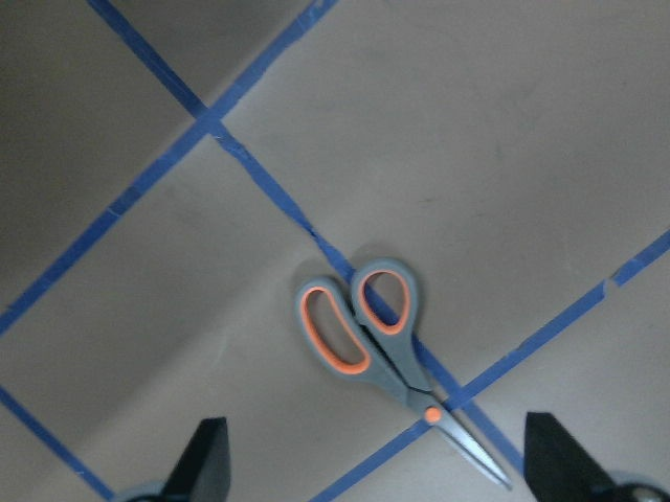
* **TCP to the scissors at x=389, y=365 along tool axis:** 15.0cm
* **lateral correction for the scissors at x=389, y=365:** Right by 2.2cm
